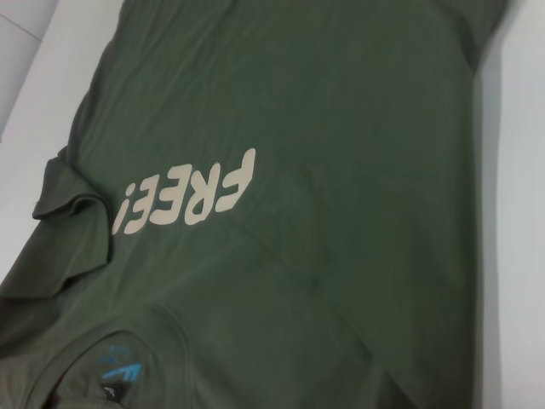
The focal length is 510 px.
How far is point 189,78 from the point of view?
480 mm

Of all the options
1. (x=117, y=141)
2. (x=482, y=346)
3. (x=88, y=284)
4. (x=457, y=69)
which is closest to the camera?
(x=482, y=346)

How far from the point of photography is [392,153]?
0.273 m

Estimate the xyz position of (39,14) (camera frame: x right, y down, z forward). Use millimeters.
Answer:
(-451, -363, 988)

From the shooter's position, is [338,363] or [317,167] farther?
[317,167]

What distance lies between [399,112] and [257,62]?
0.165 meters

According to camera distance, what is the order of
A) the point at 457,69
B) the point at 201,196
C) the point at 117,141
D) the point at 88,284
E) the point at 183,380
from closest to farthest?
1. the point at 457,69
2. the point at 183,380
3. the point at 201,196
4. the point at 88,284
5. the point at 117,141

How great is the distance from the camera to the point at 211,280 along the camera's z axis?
0.326 meters

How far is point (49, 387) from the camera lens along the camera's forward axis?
0.403 m

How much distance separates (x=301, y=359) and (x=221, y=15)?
0.352 metres

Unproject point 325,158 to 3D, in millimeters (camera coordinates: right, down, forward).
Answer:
(29, -29, 307)

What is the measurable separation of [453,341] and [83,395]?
261 mm

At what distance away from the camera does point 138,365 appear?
33.9 cm

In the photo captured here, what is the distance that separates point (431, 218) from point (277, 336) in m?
0.101

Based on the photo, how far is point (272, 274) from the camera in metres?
0.295

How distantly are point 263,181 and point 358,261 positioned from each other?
102 mm

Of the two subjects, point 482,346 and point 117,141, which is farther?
point 117,141

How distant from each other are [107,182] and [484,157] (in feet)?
1.193

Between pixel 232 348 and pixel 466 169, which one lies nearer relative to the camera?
pixel 466 169

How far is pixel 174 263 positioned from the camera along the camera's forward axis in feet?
1.179

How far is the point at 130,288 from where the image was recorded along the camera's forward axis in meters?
0.386

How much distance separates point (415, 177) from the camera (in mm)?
258

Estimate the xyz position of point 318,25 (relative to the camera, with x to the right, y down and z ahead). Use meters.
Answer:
(0.029, -0.129, 0.372)
